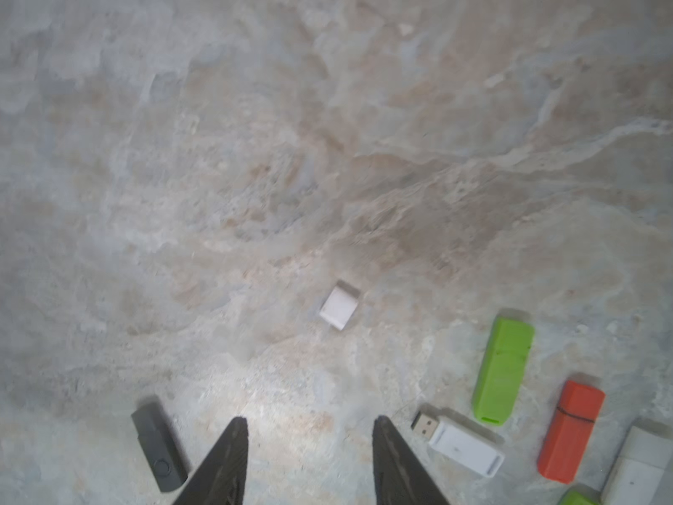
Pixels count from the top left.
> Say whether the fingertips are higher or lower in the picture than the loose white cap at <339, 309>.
Lower.
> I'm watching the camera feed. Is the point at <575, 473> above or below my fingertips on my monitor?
Below.
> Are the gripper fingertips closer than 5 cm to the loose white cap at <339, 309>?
No.
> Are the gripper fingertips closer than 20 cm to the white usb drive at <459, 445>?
Yes.
